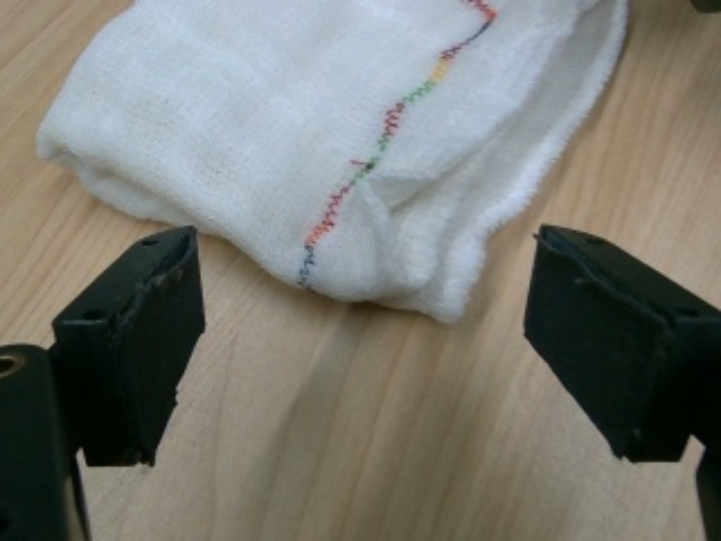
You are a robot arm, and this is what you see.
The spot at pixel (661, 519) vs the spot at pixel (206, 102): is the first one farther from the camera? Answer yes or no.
no
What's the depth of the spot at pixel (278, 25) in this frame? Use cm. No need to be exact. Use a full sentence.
Relative to the camera, the spot at pixel (278, 25) sits at a depth of 15 cm.
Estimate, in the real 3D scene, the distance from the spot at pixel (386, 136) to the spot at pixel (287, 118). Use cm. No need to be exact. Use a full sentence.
The distance separating the spot at pixel (386, 136) and the spot at pixel (287, 118) is roughly 3 cm.
